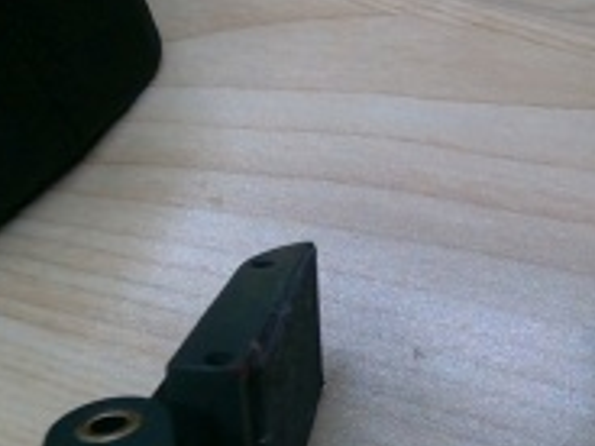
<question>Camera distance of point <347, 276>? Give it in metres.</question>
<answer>0.116</answer>
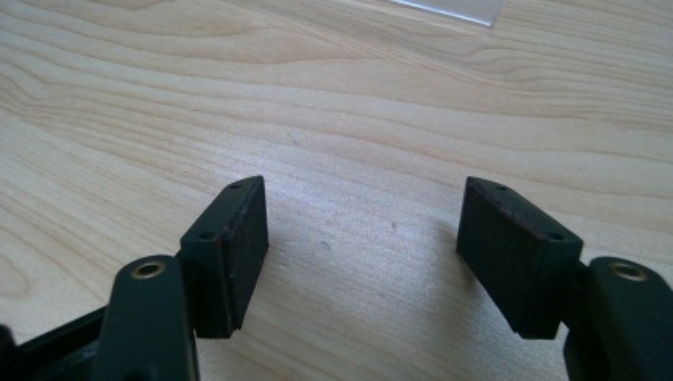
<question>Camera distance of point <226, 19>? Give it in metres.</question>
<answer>0.157</answer>
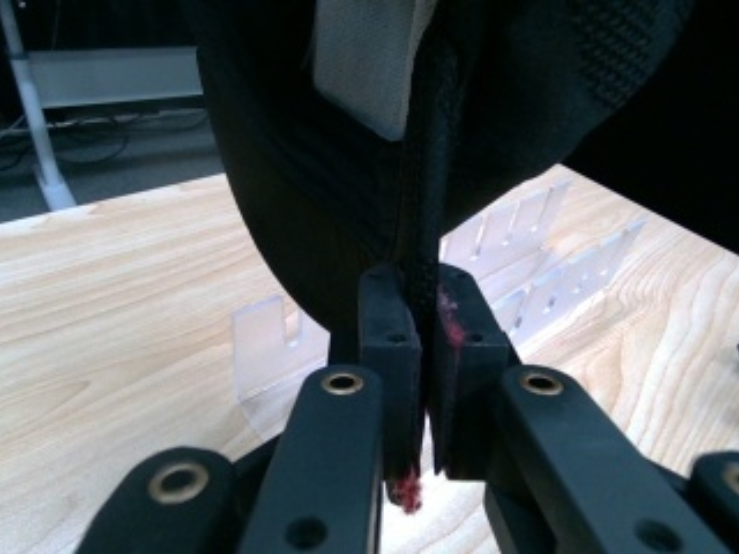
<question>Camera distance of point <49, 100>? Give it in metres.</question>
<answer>1.350</answer>
